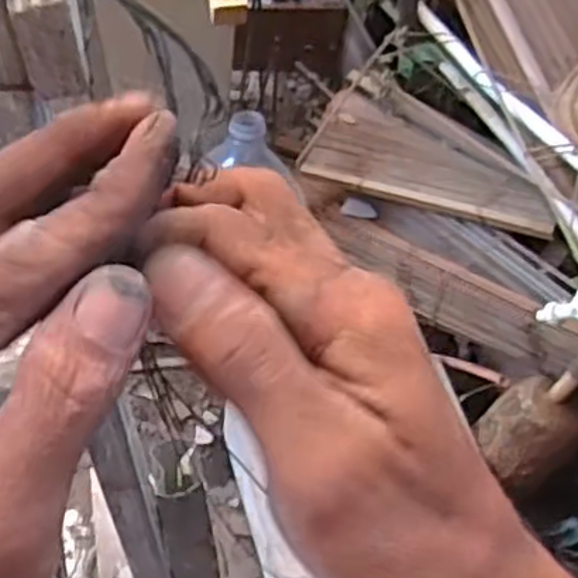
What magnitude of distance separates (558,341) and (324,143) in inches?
23.00

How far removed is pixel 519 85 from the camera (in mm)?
1421

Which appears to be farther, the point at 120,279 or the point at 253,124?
the point at 253,124

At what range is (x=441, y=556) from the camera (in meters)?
0.21

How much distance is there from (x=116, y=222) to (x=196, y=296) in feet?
0.09

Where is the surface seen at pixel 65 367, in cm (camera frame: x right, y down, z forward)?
(-5.0, 1.7, 18.3)

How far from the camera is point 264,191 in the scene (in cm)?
24.8

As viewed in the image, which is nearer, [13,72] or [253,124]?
[13,72]

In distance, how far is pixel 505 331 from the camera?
4.663ft

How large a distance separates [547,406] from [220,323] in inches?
48.75

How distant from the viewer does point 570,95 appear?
4.317ft

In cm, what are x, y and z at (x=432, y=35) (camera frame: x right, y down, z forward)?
(23.8, -42.3, 151.6)

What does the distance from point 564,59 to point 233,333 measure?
1.28 meters

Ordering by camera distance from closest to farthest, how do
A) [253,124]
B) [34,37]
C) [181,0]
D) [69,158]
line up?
1. [69,158]
2. [34,37]
3. [181,0]
4. [253,124]

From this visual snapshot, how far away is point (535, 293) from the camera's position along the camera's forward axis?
1.45 meters

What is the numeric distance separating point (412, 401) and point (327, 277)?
0.04m

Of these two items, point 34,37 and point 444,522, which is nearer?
point 444,522

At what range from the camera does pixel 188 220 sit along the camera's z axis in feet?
0.73

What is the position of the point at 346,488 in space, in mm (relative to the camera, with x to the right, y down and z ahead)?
(13, 47, 197)

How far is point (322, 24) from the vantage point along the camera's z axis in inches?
78.98

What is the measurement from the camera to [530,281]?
1.45m

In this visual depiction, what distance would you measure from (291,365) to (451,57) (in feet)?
4.57

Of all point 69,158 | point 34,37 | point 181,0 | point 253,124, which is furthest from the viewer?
point 253,124
